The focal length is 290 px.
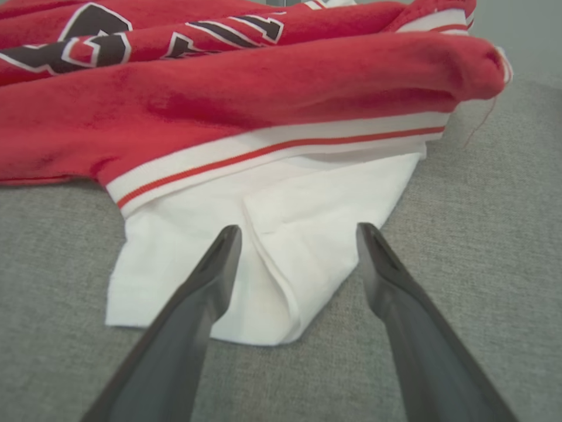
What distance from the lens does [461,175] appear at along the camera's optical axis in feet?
0.501

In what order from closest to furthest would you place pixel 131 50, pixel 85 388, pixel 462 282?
pixel 85 388 → pixel 462 282 → pixel 131 50

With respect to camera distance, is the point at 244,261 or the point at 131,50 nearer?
the point at 244,261

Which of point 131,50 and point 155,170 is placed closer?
point 155,170

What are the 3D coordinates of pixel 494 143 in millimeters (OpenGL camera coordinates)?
(129, 41, -171)

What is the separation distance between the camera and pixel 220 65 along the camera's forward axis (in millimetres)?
133

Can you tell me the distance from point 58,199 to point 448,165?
19.8 cm

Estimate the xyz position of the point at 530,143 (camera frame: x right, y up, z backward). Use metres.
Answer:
(0.156, 0.042, -0.174)

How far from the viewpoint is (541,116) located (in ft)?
0.638

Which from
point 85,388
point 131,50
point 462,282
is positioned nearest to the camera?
point 85,388

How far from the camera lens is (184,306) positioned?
72 mm

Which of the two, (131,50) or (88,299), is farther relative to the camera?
(131,50)

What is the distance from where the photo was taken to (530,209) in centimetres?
14.2

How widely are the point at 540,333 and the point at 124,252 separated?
0.559ft

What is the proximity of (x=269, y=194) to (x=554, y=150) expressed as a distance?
18.2 centimetres

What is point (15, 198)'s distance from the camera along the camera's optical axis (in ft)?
0.443

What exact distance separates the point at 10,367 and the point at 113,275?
0.045 metres

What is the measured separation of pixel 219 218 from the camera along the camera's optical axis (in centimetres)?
12.7

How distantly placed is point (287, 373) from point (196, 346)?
0.045 meters

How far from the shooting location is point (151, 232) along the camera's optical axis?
0.414ft

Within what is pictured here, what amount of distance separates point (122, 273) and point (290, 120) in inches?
4.06

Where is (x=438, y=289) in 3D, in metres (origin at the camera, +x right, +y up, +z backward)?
(0.064, -0.032, -0.117)

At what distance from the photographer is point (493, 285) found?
0.389 feet
